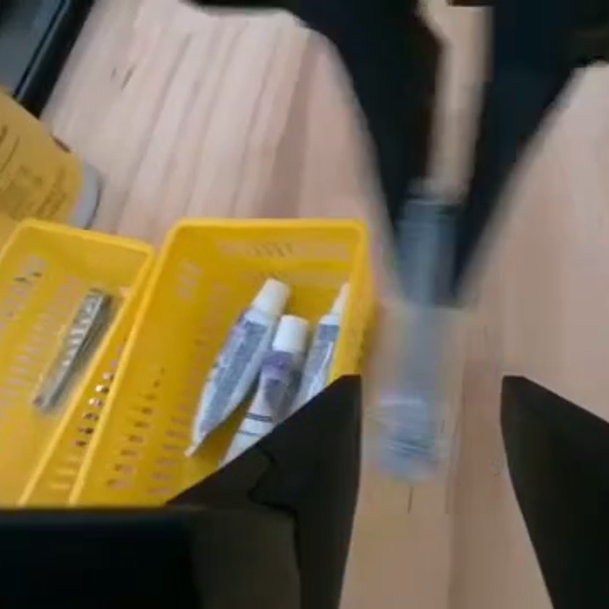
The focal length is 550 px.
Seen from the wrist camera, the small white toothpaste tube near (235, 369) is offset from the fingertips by 0.086 metres to the left.
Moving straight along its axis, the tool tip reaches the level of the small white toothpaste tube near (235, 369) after 0.154 metres.
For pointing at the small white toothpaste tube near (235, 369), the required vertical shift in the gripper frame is down.
